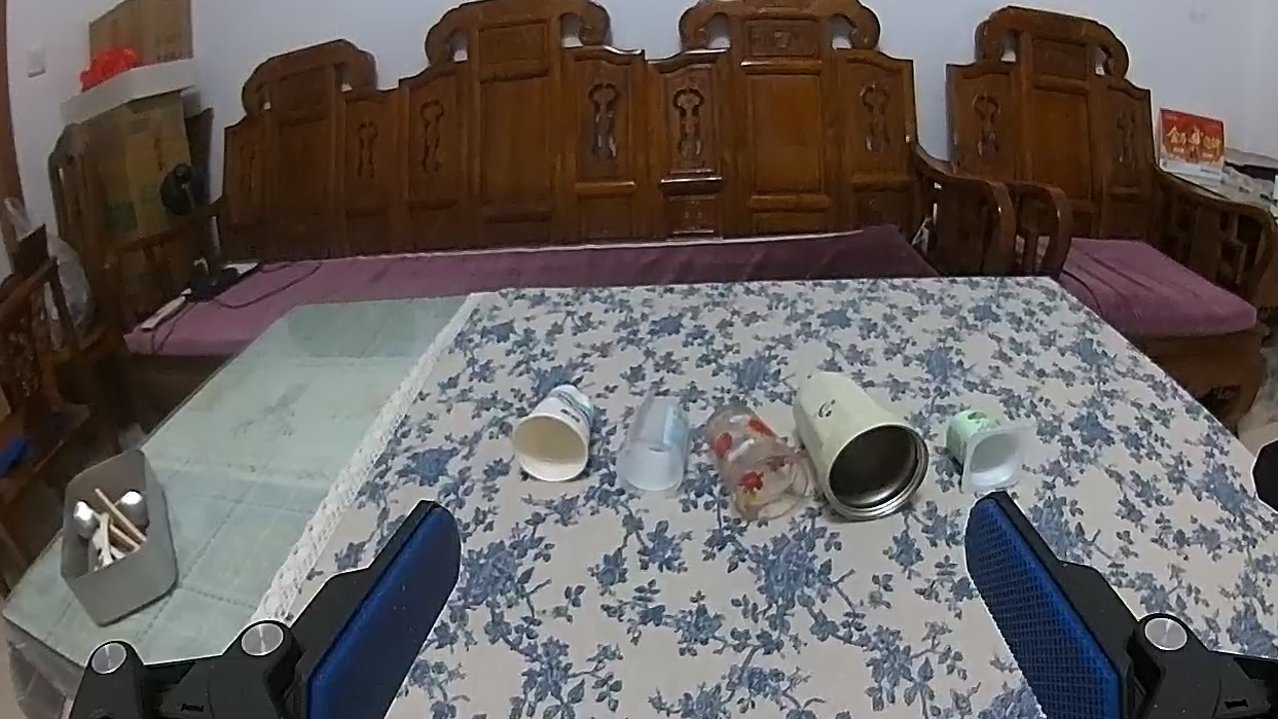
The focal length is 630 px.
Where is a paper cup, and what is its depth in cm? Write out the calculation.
Pixel: (553, 433)
Edges: (533, 409), (585, 469)
Size in the image = √((585 − 533)² + (469 − 409)²) = 79 px
Physical size ≈ 7.2 cm
Depth = focal length × physical size / size in the image = 630 × 7.2 / 79 = 57.4 cm
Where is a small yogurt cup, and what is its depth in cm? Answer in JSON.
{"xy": [987, 442], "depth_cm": 52.5}
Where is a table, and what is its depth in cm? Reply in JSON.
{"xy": [717, 653], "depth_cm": 38.6}
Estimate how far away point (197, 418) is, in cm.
63.4
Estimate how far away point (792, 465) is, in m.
0.526
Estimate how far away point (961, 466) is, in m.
0.556
